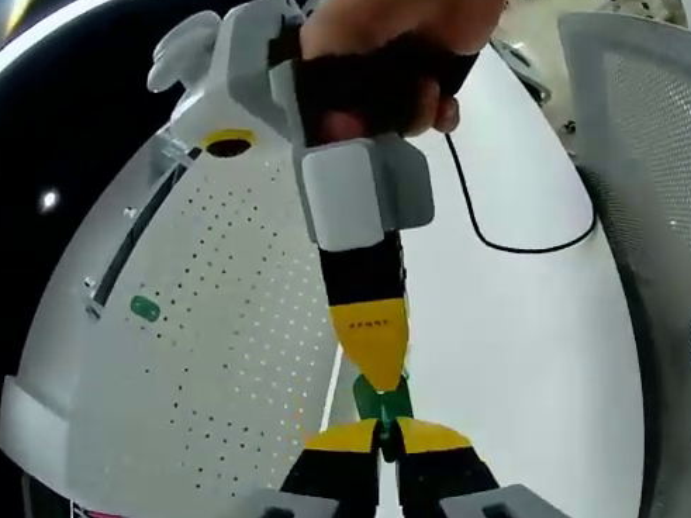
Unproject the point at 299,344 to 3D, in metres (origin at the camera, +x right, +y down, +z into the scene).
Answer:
(-0.075, 0.132, 0.451)

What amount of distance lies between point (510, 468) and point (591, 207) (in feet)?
0.855

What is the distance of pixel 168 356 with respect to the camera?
331 millimetres

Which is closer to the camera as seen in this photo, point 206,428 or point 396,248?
point 396,248

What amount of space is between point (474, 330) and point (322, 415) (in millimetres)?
283

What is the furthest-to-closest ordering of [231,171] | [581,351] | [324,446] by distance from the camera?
[231,171] → [581,351] → [324,446]

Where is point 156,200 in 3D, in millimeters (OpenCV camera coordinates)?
(-1771, -564, 2340)

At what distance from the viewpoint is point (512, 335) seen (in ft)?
0.797

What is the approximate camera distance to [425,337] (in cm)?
34.4

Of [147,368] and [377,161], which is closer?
[377,161]

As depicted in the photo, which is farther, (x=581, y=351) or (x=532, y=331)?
(x=532, y=331)

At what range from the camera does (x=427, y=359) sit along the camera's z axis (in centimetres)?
32.4

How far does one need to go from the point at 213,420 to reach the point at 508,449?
0.355 metres

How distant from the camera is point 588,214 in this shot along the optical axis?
0.221 metres

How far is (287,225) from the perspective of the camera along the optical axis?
0.521 m

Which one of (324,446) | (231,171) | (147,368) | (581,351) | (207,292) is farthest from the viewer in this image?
(231,171)

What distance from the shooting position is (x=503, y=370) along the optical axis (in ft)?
0.765

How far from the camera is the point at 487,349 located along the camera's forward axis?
26.0 cm

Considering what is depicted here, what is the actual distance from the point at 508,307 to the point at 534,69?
40.60 inches

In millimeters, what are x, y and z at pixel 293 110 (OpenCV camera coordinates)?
(-17, -47, 85)

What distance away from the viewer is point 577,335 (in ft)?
0.608

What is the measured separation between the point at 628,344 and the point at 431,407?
0.690ft

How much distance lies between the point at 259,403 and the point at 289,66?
41.2 centimetres
